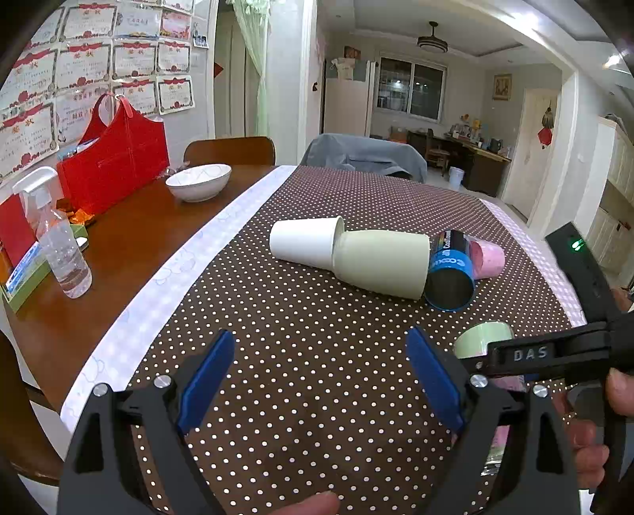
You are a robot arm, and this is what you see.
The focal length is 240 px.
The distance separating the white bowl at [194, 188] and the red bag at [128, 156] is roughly 36 cm.
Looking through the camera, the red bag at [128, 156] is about 52 cm away.
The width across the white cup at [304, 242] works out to 6 cm.
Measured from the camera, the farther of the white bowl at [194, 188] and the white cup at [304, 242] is the white bowl.
